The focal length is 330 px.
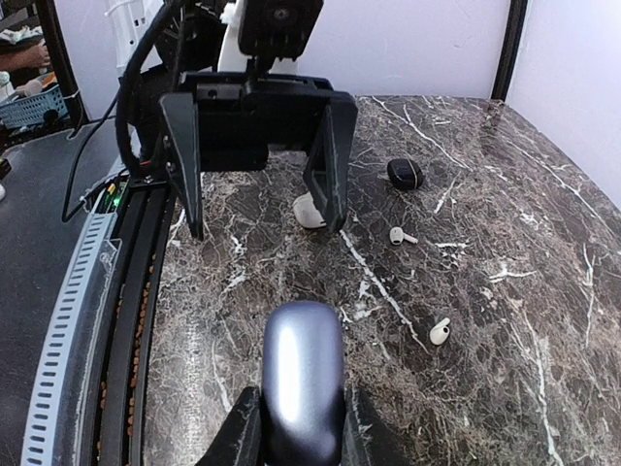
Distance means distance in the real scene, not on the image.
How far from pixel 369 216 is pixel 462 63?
569 millimetres

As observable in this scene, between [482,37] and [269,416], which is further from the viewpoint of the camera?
[482,37]

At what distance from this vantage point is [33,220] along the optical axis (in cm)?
38.8

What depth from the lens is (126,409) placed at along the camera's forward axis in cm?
22.7

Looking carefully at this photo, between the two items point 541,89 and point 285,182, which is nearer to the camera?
point 285,182

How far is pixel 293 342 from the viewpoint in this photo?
0.095 metres

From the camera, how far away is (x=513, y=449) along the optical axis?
19.0 cm

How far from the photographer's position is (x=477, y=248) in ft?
1.122

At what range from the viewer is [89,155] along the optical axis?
0.509 meters

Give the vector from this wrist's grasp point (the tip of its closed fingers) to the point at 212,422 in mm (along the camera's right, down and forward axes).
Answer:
(-69, 94, 130)

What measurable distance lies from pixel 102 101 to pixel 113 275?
19.38 inches

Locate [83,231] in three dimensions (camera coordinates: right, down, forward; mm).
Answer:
(-283, -3, 370)

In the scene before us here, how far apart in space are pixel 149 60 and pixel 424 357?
0.463 m

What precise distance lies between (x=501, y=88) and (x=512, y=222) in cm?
52.4

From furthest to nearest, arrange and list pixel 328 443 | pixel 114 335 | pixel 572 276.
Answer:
1. pixel 572 276
2. pixel 114 335
3. pixel 328 443

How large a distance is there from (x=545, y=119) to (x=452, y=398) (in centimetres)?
66.7

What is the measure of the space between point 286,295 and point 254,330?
4.6 cm

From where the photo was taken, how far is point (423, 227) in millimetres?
367

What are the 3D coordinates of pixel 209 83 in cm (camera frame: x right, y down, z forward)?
(-5.6, -9.1, 18.4)

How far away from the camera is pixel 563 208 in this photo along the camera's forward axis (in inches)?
15.31

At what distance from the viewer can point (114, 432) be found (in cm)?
20.9

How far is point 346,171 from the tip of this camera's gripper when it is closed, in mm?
125

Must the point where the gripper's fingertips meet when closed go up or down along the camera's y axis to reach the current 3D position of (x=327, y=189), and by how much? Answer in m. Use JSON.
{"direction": "up", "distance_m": 0.079}

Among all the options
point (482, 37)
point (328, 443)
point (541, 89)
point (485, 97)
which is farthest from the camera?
point (485, 97)

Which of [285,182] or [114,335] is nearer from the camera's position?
[114,335]

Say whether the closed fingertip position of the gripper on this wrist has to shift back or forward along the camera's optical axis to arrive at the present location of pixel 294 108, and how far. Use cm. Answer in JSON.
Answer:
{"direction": "forward", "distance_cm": 9.9}

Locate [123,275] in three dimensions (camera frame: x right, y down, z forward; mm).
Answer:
(-194, 45, 327)
